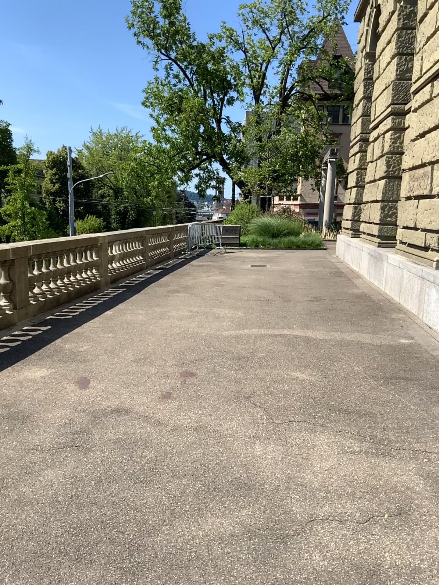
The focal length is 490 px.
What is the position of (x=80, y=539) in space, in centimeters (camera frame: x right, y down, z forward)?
(-65, 119, 229)

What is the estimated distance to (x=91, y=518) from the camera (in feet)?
8.07

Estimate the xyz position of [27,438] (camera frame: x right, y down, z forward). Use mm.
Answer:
(-1316, 1052, 3350)

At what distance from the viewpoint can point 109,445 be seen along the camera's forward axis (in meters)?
3.22

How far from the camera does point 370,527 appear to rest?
2.37 meters

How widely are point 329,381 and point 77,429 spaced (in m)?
2.18

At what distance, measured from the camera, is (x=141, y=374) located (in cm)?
464

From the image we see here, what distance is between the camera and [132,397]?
3.96 metres

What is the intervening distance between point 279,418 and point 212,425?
1.65 feet

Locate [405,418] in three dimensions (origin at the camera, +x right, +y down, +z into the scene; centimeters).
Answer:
(136, 97, 356)

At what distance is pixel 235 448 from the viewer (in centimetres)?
316

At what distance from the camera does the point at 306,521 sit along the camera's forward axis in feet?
7.95

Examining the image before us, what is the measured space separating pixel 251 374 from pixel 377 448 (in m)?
1.64

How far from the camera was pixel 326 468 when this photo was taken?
2.89 meters

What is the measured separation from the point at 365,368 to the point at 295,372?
699mm

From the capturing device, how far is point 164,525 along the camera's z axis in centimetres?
239

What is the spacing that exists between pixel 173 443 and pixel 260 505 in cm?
85
